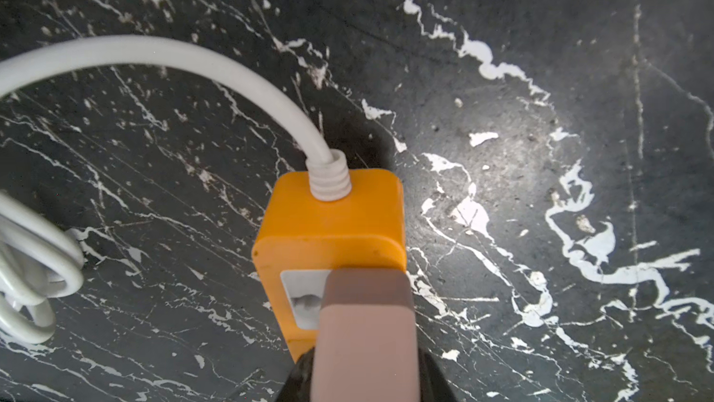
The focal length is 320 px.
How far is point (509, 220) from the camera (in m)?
0.142
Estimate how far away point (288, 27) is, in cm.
10.9
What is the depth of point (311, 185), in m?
0.107
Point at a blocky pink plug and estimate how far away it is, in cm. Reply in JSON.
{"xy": [367, 367], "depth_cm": 7.8}
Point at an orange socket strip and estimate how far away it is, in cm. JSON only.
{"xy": [329, 220], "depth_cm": 9.9}
